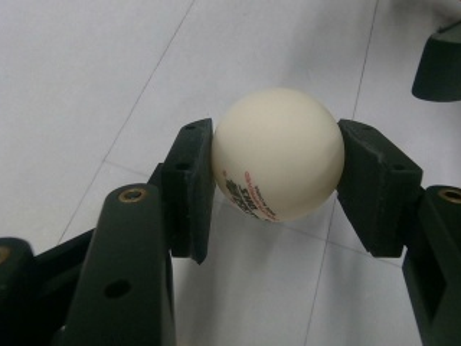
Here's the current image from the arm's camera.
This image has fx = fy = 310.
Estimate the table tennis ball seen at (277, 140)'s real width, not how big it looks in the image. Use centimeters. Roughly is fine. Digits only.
4
